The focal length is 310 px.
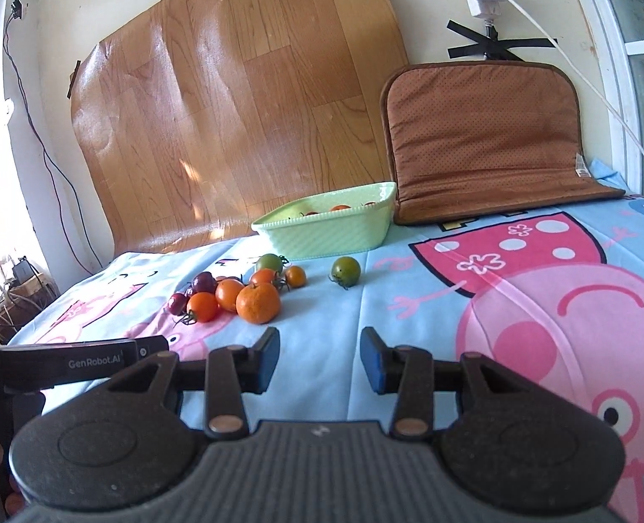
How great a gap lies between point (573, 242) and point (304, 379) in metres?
0.273

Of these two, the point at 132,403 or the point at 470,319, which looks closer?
the point at 132,403

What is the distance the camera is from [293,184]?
560 millimetres

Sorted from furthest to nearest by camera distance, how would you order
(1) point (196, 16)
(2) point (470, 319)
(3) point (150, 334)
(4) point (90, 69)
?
(4) point (90, 69) → (1) point (196, 16) → (3) point (150, 334) → (2) point (470, 319)

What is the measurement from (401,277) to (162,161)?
0.558 m

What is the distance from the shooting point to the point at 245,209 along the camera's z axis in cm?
59.8

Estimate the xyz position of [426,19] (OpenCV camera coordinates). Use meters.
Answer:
(0.177, -0.406, 0.388)

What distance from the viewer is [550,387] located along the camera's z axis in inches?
4.69

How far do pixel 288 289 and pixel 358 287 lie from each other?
7.2cm

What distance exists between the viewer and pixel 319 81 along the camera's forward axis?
1.479 feet

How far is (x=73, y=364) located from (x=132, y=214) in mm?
653

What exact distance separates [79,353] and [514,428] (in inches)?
7.30

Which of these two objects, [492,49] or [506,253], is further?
[492,49]

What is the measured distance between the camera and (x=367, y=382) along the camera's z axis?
16.8 centimetres

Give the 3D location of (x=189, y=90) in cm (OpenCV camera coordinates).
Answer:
(-25.2, -32.7, 49.8)

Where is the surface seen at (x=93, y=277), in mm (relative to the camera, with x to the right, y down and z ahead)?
(-516, 37, 573)

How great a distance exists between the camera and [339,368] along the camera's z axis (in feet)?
0.609

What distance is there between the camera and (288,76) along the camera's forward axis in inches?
17.80

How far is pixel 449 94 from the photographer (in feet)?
1.380

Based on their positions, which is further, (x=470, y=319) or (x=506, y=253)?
(x=506, y=253)

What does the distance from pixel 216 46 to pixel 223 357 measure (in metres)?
0.575

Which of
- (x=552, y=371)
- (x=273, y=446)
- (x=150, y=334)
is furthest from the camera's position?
(x=150, y=334)

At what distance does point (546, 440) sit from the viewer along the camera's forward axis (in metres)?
0.041
